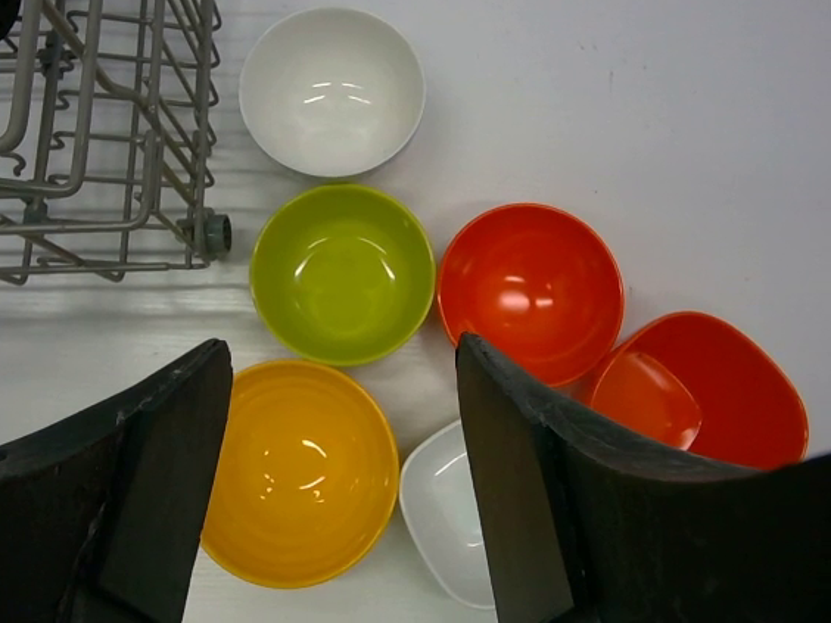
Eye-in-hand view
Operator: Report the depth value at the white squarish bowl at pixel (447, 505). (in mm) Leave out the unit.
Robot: 369
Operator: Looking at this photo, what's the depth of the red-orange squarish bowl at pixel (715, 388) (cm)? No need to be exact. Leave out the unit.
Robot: 36
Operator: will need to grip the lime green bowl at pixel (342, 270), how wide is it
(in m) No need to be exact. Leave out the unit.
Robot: 0.11
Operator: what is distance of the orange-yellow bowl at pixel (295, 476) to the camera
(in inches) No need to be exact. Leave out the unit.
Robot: 14
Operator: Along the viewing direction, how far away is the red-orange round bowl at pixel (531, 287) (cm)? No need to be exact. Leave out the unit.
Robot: 38
